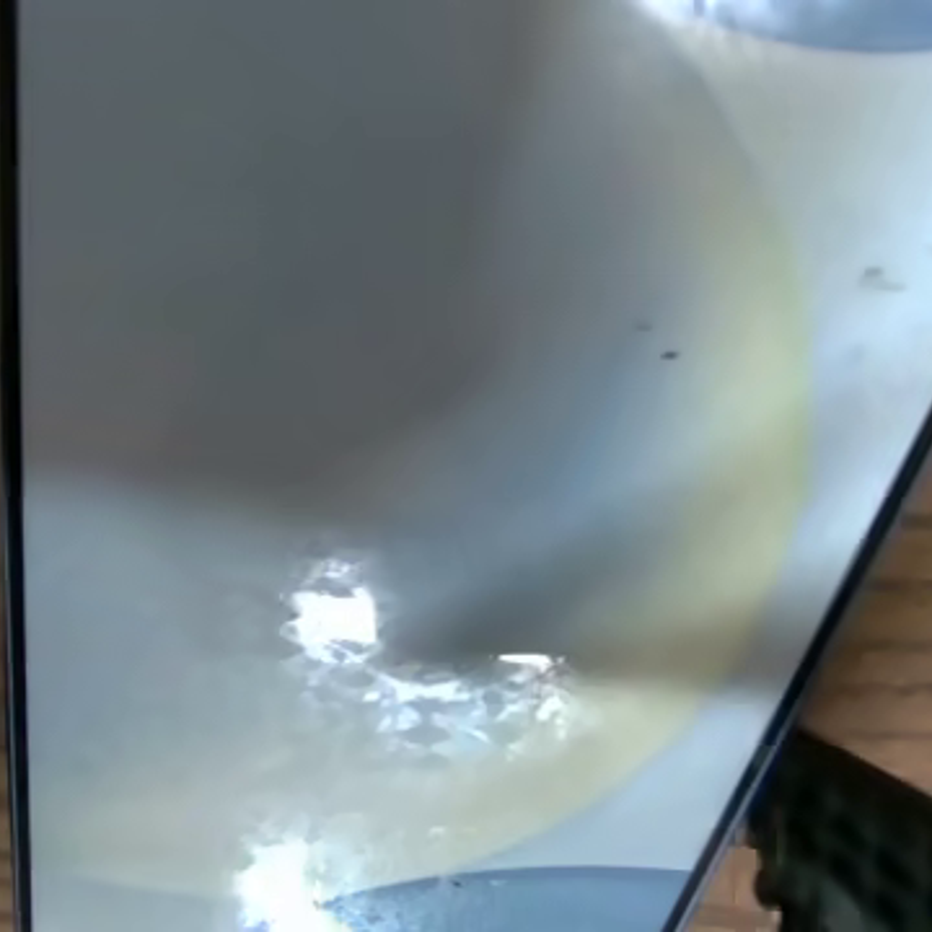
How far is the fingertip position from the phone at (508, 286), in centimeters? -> 5.8 centimeters, roughly.
